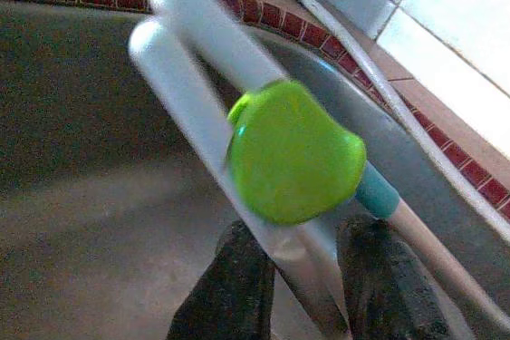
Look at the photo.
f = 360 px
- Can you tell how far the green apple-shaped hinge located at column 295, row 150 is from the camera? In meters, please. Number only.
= 0.067
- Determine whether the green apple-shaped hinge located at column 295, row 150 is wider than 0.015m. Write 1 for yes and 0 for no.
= 1
